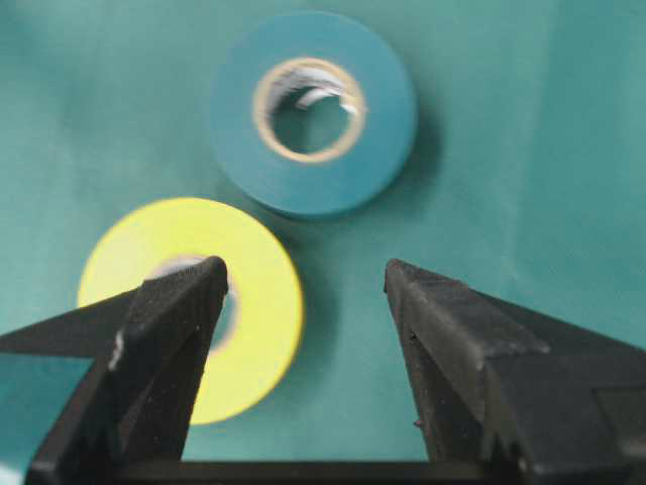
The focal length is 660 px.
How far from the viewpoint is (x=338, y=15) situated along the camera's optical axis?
0.228 meters

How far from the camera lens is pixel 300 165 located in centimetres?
22.3

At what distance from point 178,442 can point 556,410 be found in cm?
7.1

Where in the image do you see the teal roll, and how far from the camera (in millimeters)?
(383,112), 223 millimeters

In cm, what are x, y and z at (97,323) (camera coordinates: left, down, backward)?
(3.5, 1.1, -10.3)

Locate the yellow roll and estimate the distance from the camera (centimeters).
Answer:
[262,314], 21.6 centimeters

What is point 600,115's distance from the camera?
0.773 ft

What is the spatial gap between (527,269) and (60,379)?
7.17 inches

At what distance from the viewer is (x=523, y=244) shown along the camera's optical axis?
0.759 feet

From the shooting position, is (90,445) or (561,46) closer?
(90,445)

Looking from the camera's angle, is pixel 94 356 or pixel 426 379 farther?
pixel 426 379

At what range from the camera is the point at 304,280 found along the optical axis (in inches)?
9.23

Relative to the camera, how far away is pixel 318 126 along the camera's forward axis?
0.794 ft

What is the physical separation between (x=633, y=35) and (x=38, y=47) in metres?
0.224

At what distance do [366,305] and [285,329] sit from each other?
3.4cm

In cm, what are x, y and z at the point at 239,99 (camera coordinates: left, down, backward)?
(2.8, -5.3, -22.9)

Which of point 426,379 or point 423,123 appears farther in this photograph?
point 423,123

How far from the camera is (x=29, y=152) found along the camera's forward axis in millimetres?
248

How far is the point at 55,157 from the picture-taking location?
248 millimetres
